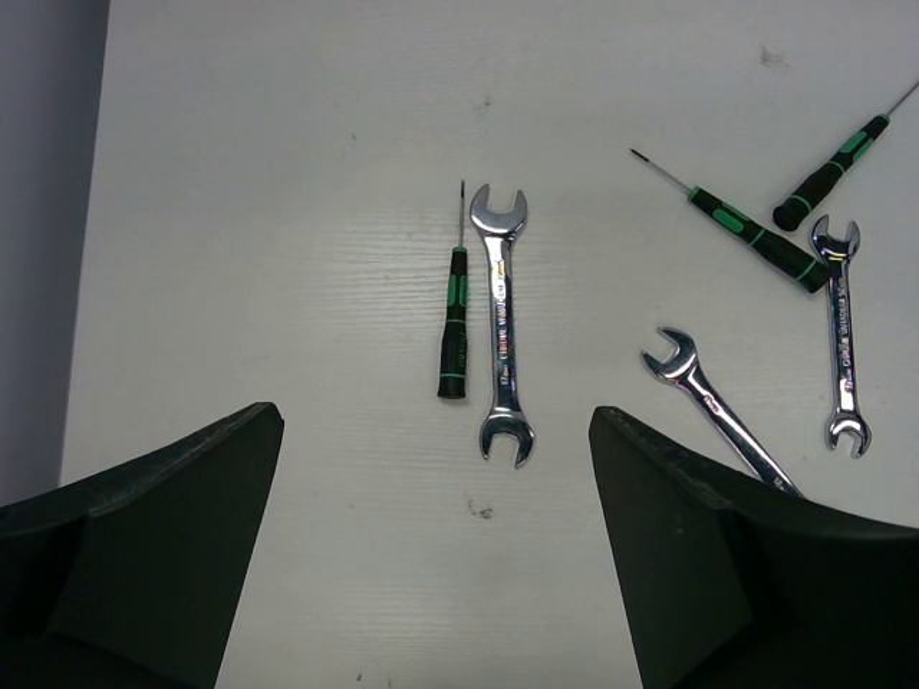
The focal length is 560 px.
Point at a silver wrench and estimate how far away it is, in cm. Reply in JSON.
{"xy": [837, 251], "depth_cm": 34.6}
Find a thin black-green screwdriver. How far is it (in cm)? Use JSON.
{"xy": [801, 266], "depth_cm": 33.5}
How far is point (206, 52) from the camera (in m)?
0.407
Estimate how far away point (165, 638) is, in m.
0.093
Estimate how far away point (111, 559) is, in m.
0.078
